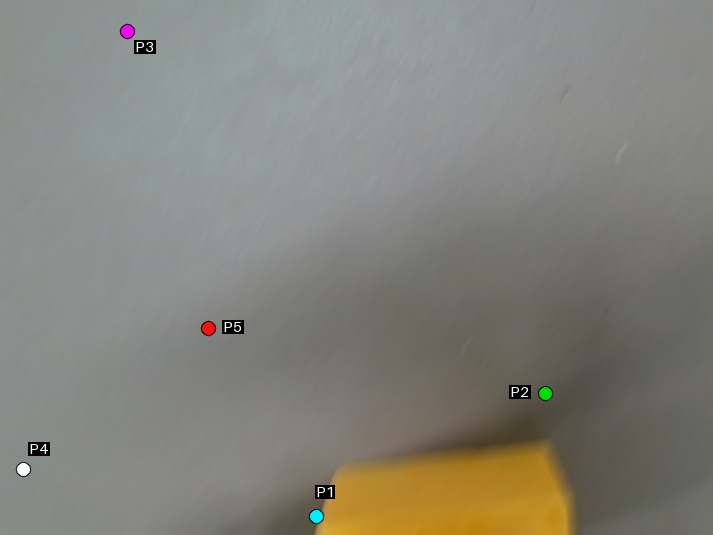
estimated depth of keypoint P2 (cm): 20.4
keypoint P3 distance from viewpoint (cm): 20.1
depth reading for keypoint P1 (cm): 21.2
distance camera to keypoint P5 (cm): 20.8
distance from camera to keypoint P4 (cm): 21.6
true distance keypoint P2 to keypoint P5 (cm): 9.6
